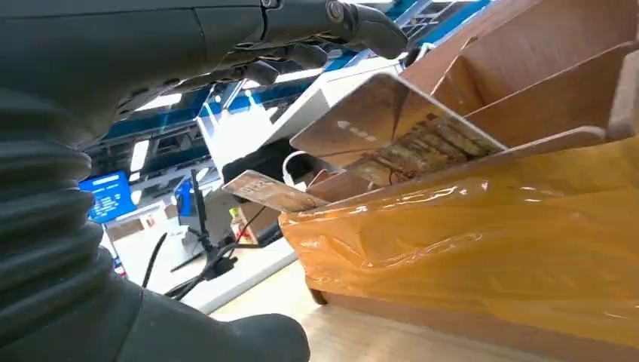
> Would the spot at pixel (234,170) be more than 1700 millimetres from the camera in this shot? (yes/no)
no
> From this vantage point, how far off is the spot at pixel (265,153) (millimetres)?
868 millimetres
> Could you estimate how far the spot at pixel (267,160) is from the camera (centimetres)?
86.7 centimetres
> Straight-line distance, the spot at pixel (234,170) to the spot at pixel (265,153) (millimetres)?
94 millimetres
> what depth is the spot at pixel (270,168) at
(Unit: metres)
0.865 metres
